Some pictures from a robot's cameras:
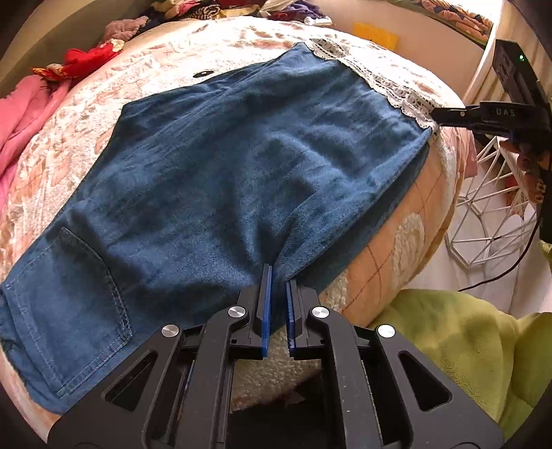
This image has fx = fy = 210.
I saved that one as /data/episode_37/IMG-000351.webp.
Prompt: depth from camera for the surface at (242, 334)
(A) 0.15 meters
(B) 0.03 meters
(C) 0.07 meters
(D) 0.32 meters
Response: C

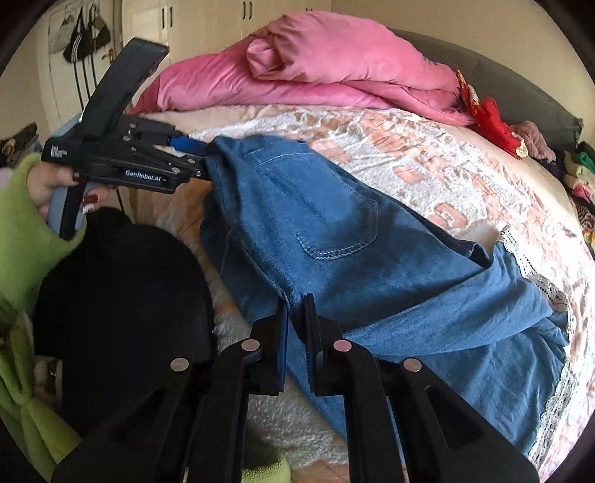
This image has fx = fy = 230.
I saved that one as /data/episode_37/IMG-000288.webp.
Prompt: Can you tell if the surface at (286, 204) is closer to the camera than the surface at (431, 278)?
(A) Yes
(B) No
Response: B

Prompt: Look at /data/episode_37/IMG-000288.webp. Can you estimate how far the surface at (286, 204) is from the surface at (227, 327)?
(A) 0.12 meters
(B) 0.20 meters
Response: A

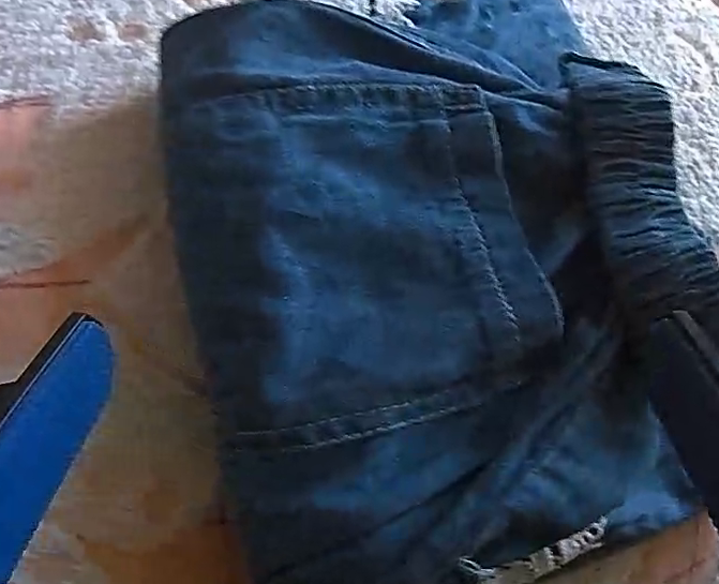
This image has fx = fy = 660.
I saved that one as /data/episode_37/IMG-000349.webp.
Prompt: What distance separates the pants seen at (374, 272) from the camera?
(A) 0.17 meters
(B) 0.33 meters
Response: A

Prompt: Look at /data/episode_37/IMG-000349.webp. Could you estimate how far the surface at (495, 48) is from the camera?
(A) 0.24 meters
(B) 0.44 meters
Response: A

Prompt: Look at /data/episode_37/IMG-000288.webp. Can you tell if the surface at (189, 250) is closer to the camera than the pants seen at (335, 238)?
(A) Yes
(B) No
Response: B

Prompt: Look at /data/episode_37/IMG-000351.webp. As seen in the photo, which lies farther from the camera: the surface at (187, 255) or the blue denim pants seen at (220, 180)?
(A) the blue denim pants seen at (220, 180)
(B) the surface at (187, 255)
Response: A

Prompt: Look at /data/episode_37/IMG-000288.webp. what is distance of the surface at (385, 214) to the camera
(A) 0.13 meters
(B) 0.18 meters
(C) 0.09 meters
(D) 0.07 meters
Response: B

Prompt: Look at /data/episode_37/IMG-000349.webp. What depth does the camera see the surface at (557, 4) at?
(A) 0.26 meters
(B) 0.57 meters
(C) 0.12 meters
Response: A

